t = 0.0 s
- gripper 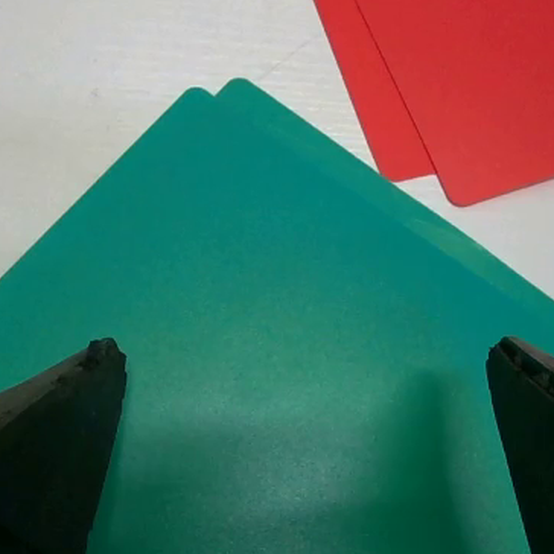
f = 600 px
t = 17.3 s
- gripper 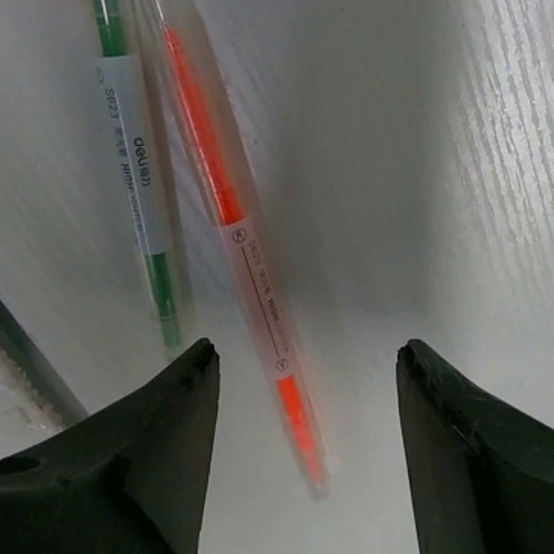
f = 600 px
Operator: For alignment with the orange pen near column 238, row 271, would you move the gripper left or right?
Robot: left
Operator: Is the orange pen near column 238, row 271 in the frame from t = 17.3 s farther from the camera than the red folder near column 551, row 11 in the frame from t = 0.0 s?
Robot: no
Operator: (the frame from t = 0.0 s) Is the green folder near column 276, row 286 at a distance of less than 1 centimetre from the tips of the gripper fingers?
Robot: no
